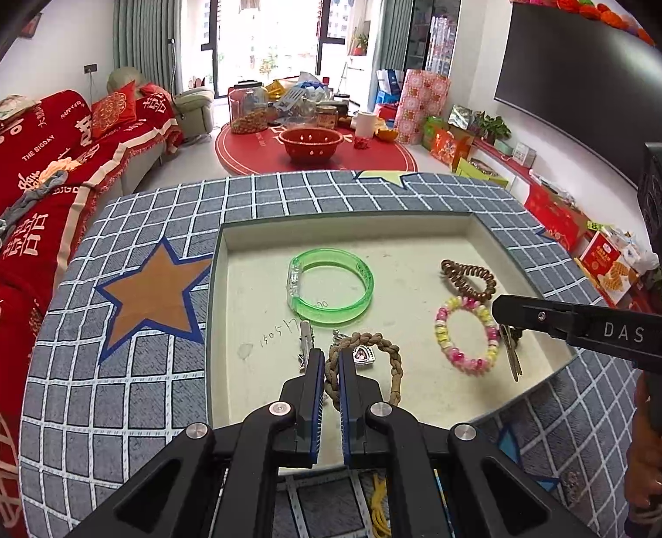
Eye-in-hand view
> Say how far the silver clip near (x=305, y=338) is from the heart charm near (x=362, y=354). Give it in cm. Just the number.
4
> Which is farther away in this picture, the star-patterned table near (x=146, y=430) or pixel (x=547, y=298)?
pixel (x=547, y=298)
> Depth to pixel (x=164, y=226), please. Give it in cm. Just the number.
29
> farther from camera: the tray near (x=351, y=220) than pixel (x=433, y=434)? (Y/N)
Y.
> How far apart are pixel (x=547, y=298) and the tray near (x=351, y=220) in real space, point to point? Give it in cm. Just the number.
26
